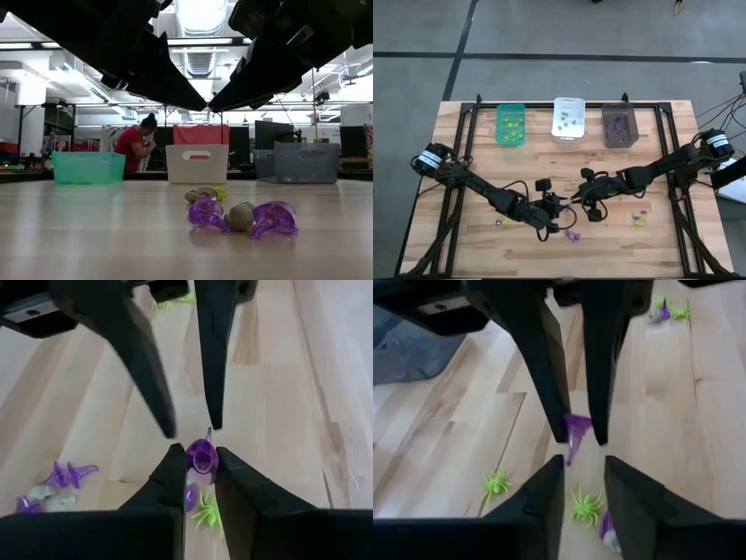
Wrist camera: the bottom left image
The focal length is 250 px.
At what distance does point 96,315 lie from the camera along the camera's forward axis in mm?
103

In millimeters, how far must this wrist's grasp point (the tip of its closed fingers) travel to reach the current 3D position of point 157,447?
114

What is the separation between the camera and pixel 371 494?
0.196 meters

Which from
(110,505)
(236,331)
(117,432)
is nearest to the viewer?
(110,505)

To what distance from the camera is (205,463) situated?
0.098 metres

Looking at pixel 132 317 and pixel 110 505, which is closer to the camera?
pixel 132 317

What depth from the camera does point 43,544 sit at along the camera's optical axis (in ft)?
0.112

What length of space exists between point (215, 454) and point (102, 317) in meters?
0.073

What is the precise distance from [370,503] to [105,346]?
0.292m

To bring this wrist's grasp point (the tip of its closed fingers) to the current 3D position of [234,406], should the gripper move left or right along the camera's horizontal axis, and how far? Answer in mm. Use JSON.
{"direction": "right", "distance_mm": 36}

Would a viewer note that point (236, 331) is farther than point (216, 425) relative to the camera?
Yes

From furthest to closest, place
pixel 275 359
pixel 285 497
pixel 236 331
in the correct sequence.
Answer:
pixel 236 331 → pixel 275 359 → pixel 285 497

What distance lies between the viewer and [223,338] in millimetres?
104

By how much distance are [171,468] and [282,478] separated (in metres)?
0.149

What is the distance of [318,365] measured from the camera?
0.889 ft

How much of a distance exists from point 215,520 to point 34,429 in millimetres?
177

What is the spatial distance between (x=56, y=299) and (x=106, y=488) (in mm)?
141

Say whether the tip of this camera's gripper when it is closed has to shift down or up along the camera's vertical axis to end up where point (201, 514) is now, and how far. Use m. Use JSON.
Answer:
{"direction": "down", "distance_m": 0.052}

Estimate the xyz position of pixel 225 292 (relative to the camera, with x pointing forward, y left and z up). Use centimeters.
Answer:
(10.0, -1.6, 5.1)

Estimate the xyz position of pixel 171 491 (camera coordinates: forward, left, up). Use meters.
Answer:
(0.067, 0.004, -0.019)

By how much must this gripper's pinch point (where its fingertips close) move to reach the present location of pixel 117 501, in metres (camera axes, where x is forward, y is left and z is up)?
(0.083, 0.063, -0.045)

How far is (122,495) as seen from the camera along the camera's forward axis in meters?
0.195

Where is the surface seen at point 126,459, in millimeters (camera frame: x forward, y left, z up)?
(211, 50, -33)

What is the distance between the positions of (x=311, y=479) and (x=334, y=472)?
0.022 meters

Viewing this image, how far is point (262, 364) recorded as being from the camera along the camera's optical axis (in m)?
0.272

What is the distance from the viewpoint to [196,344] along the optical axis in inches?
11.41

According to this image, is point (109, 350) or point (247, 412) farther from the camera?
point (109, 350)
